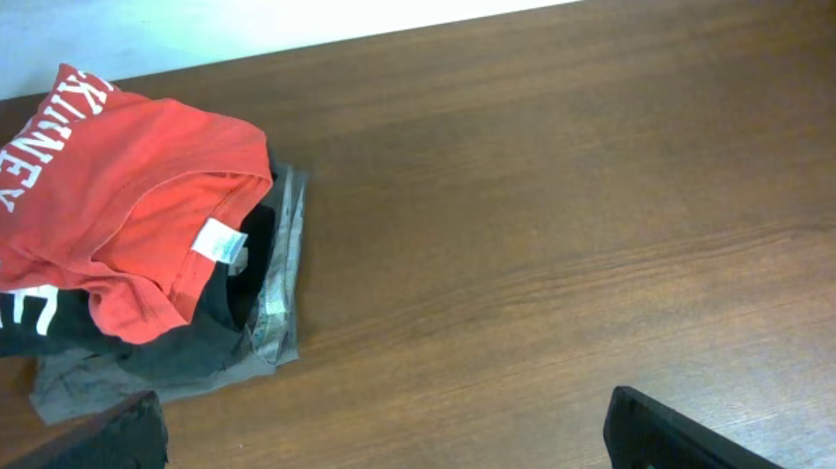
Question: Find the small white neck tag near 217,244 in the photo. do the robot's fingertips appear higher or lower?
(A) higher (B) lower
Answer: B

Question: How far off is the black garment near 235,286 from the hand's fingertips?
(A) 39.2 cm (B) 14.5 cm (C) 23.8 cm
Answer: A

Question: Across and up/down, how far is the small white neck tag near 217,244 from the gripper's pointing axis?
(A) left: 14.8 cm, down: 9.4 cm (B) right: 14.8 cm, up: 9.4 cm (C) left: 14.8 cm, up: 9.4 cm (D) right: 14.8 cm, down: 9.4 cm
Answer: A

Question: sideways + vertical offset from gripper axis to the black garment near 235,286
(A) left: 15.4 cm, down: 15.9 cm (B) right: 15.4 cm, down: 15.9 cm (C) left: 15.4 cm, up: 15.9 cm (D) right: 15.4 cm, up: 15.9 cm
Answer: A

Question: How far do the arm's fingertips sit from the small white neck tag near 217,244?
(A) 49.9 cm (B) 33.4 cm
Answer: B

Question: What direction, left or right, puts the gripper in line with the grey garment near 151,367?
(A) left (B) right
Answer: A

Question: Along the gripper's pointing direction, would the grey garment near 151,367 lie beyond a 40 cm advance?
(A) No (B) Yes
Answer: A

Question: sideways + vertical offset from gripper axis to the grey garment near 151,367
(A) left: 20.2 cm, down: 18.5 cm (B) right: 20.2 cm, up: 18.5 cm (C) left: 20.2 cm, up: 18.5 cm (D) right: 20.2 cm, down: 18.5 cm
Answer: A

